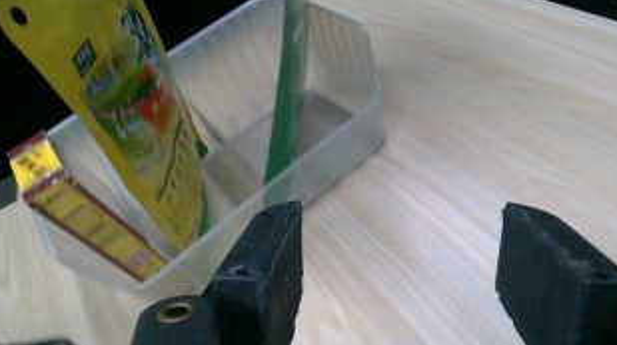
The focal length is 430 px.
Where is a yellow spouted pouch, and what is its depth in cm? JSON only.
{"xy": [72, 16], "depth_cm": 18.5}
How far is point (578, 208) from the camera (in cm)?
27.5
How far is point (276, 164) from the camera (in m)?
0.29
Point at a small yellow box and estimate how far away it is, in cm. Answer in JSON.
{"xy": [54, 194], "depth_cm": 21.7}
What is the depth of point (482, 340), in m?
0.24
